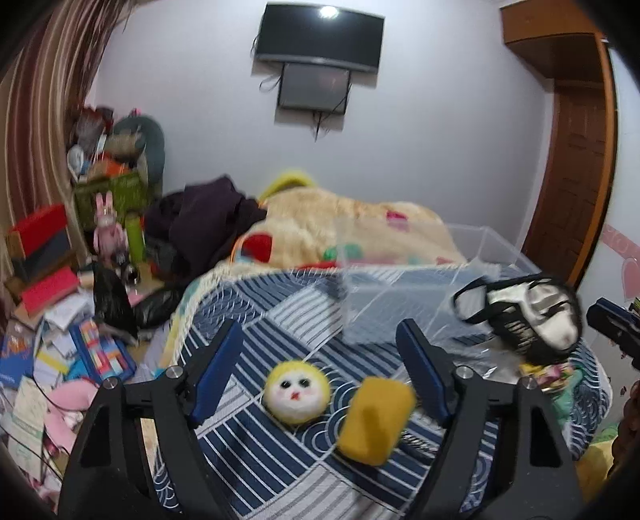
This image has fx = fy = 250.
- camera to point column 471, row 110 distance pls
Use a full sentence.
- Looking through the camera, point column 471, row 110 is about 1.289 metres away.
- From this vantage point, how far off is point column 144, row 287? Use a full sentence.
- Looking through the camera, point column 144, row 287 is about 0.623 metres away.
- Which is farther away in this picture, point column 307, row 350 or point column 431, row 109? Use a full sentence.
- For point column 307, row 350 versus point column 431, row 109, the deeper object is point column 431, row 109.
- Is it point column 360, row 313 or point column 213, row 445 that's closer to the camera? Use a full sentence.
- Of point column 360, row 313 and point column 213, row 445, nearest the camera position is point column 213, row 445.
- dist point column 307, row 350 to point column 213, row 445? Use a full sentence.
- A straight line from point column 307, row 350 to point column 213, row 445 would be 0.123 metres long.
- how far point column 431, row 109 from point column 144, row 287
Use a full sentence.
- As the crow flies, point column 431, row 109 to point column 144, row 287 is 1.814 metres.
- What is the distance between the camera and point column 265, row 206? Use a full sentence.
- Point column 265, row 206 has a depth from the camera of 0.781 metres.
